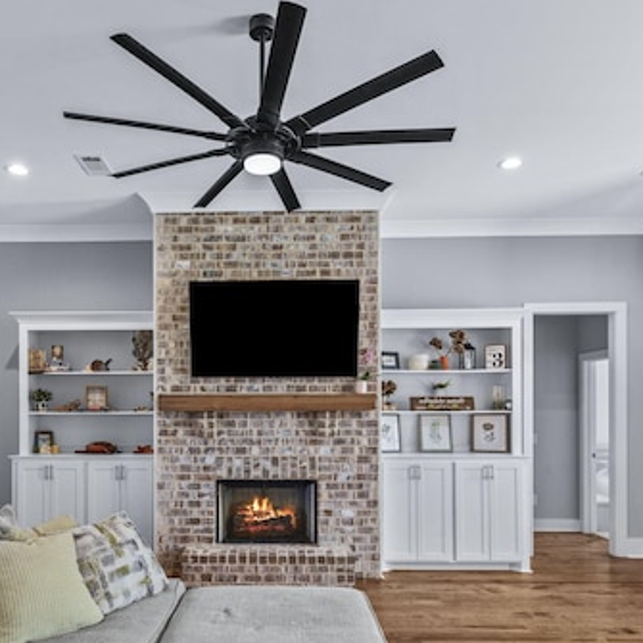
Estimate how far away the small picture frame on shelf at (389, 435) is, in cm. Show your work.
Edges: (389, 413), (391, 452)
Actual size ≈ 33.3 cm
Apparent size = √((391 - 389)² + (452 - 413)²) = 39 px
Focal length ≈ 630 px
Depth = focal length · actual size / apparent size = 630 · 33.3 / 39 = 537.9 cm
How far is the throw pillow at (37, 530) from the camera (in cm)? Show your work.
Edges: (4, 538), (75, 521)
Actual size ≈ 31.9 cm
Apparent size = √((75 - 4)² + (538 - 521)²) = 73 px
Depth = focal length · actual size / apparent size = 630 · 31.9 / 73 = 275.3 cm
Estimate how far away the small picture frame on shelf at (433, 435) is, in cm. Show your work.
Edges: (434, 412), (434, 452)
Actual size ≈ 33.7 cm
Apparent size = 452 - 412 = 40 px
Depth = focal length · actual size / apparent size = 630 · 33.7 / 40 = 530.8 cm
